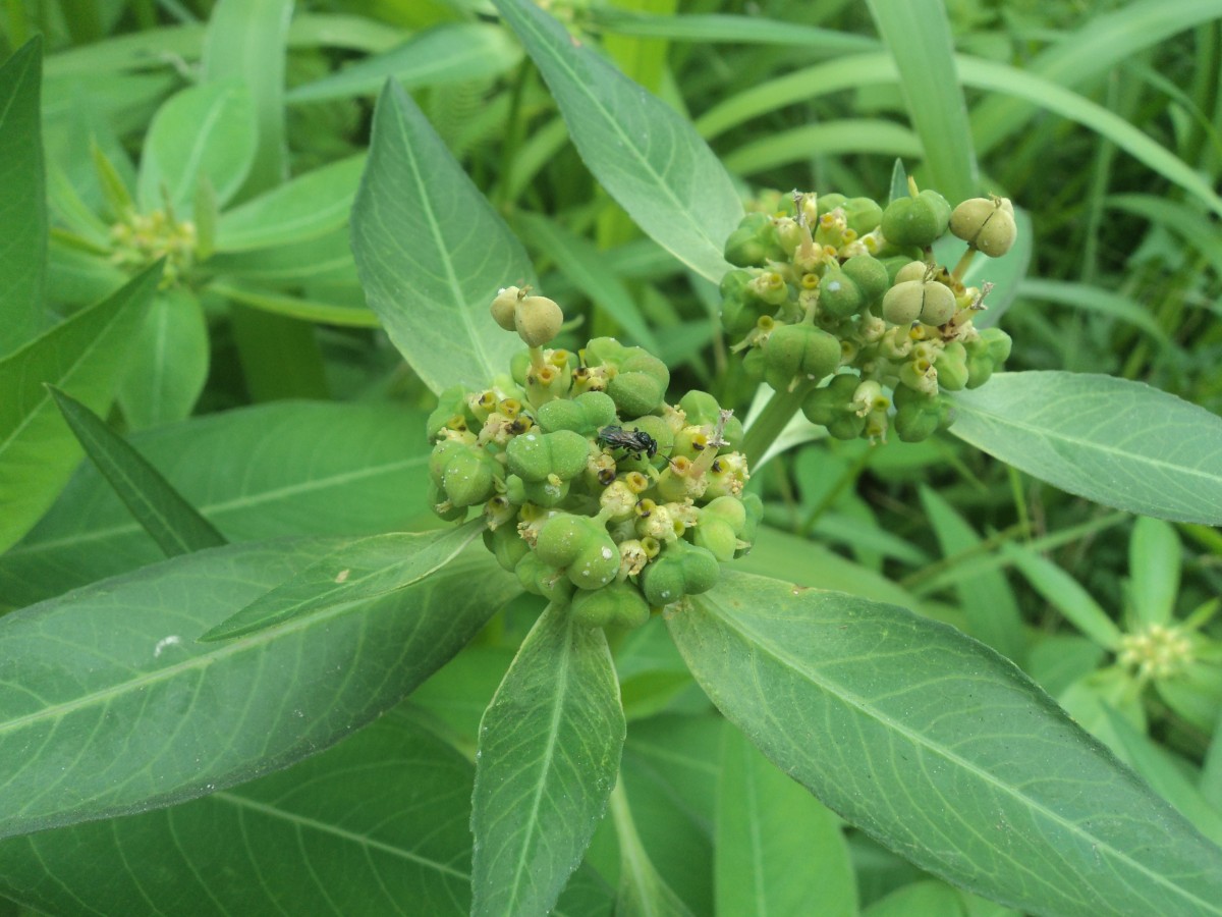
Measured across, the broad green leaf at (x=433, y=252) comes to 0.5 in.
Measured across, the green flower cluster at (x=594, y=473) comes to 0.9 in.
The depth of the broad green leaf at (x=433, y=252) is 5.1 in.
